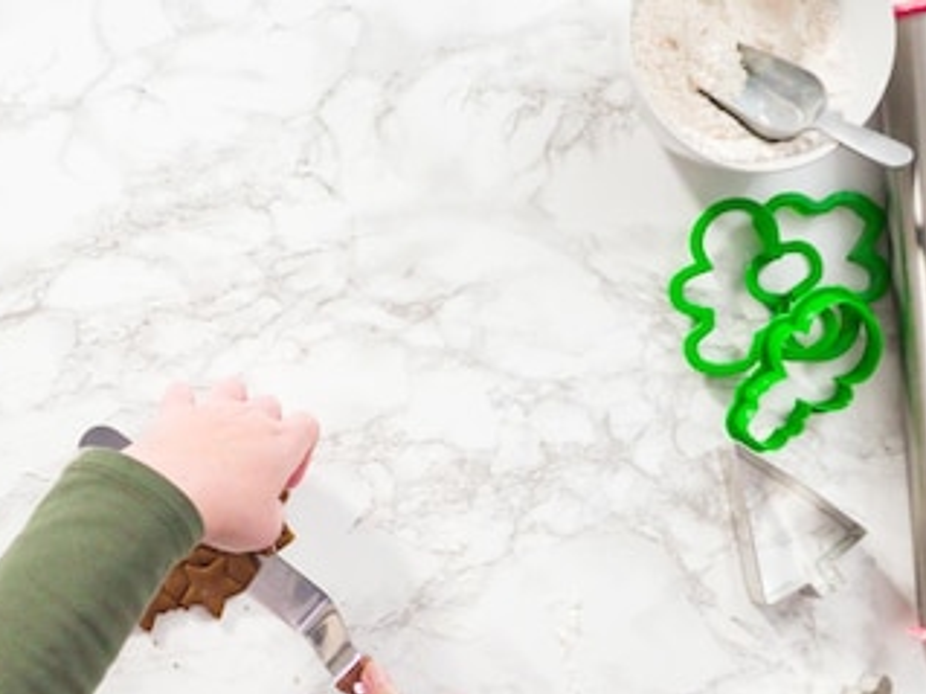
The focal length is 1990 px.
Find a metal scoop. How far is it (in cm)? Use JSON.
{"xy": [799, 108], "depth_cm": 114.2}
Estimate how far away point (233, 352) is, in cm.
119.5
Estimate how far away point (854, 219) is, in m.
1.220
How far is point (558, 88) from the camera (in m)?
1.209
